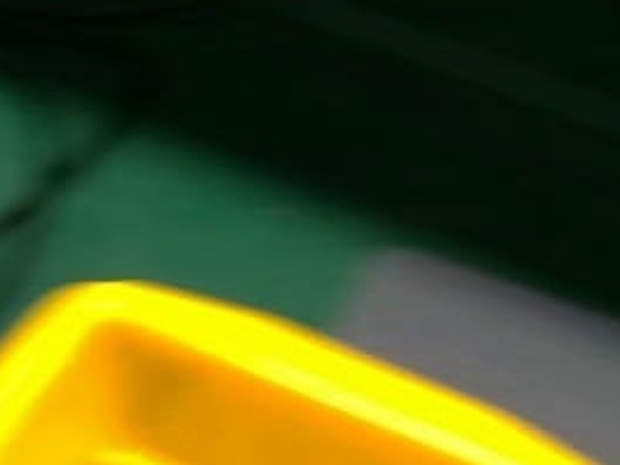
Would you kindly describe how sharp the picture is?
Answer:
Quite blurry
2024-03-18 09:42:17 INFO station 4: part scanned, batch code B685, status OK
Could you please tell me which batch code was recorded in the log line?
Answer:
B685
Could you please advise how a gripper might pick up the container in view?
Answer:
Pinch its raised rim firmly and lift slowly, keeping it level in case anything is inside.
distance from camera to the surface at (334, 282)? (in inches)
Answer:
8.2 inches.
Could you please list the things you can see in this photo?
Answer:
I can see the rim of a yellow container, a green surface, a grey patch and a large dark area.
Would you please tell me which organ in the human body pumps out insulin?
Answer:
The pancreas
